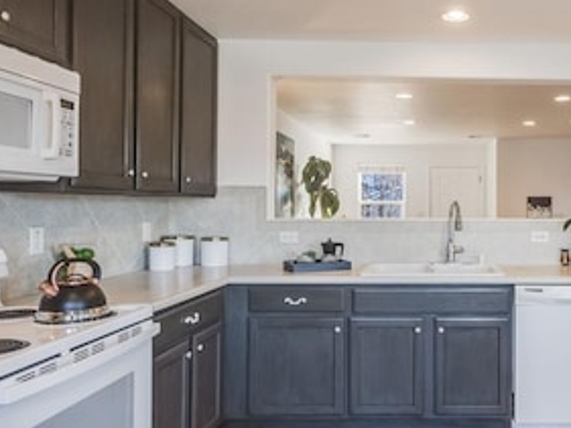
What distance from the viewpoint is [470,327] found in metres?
2.77

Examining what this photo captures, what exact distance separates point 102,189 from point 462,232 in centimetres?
209

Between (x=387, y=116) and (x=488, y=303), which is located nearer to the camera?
(x=488, y=303)

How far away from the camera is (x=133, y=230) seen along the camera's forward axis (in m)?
3.35

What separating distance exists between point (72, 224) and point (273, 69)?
151cm

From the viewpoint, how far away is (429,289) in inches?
111

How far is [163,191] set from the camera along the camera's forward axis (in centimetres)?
304

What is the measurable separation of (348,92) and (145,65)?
8.52ft

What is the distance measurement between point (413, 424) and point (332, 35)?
2.36 m

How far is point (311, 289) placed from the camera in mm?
2989

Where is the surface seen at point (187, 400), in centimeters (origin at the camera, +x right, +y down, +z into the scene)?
(-39, 84, 264)

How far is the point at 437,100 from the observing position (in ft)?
16.9

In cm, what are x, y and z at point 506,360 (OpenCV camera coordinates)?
(120, 80, 272)

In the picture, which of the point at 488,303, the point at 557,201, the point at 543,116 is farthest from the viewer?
the point at 557,201

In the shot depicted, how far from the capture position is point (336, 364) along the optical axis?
9.68ft

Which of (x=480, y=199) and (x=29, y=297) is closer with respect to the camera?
(x=29, y=297)

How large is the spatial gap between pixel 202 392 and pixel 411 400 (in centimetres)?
106

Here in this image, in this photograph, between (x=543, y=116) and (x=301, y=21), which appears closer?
(x=301, y=21)

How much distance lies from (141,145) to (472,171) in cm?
658

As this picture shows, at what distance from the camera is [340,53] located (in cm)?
347

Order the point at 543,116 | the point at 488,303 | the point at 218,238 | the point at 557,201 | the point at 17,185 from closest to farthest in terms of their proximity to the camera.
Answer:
the point at 17,185
the point at 488,303
the point at 218,238
the point at 543,116
the point at 557,201

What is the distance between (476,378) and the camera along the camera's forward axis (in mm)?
2765

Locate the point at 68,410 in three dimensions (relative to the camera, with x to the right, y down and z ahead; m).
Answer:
(-0.58, 0.57, 1.78)
